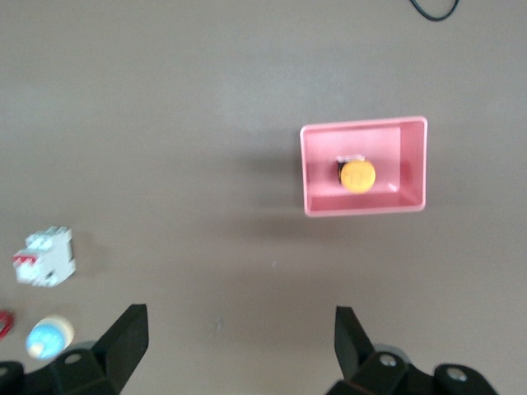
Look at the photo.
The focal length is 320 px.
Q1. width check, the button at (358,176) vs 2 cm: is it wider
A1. Yes.

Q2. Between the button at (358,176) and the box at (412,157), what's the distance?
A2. 9.4 cm.

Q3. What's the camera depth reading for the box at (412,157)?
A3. 40.6 cm.

